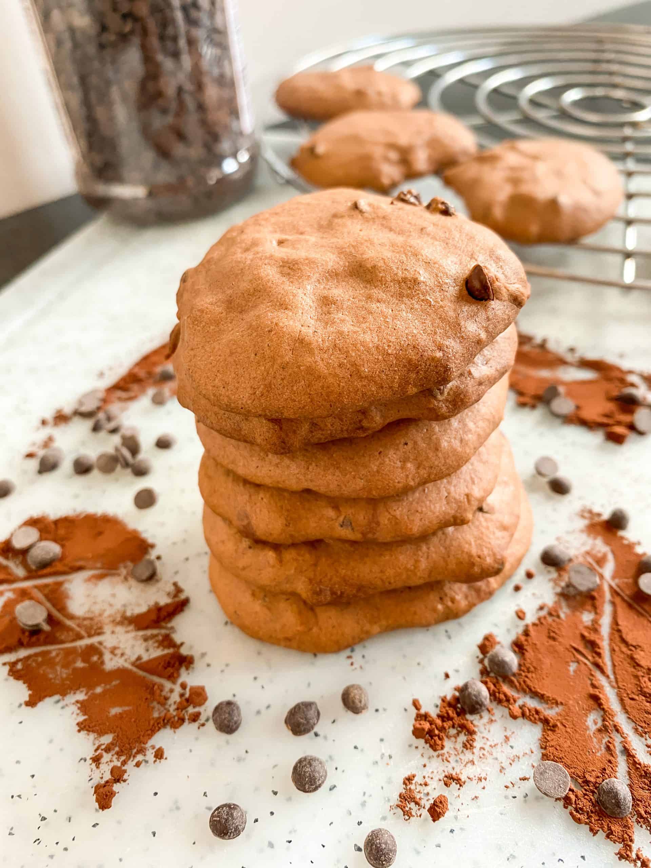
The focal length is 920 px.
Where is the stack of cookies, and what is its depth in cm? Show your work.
Position in the image: (352, 415)
Endpoints: (348, 189), (355, 640)
Span in pixels = √((355 − 348)² + (640 − 189)²) = 451 px
Physical span ≈ 9.5 cm
Depth = focal length × physical span ÷ span in pixels = 920 × 9.5 ÷ 451 = 19.4 cm
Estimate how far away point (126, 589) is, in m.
0.239
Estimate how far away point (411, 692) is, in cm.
21.3
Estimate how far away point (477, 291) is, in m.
0.178
